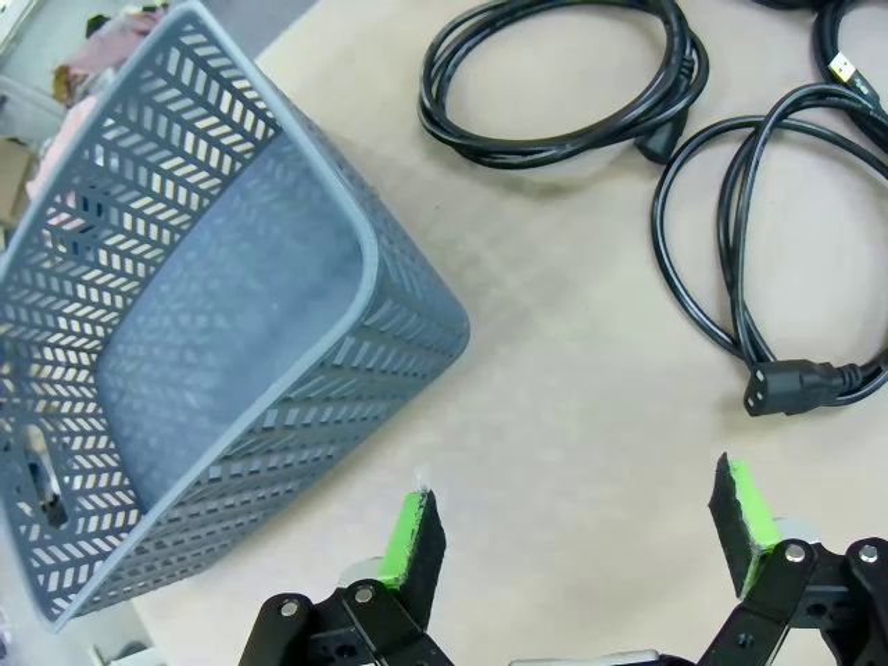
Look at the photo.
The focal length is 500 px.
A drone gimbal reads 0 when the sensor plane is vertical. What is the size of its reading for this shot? 70°
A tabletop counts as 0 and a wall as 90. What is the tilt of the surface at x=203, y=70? 85°
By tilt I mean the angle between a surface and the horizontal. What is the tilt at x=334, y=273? 1°
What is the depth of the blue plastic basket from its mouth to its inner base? 0.12 m
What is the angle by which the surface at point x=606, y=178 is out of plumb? 90°
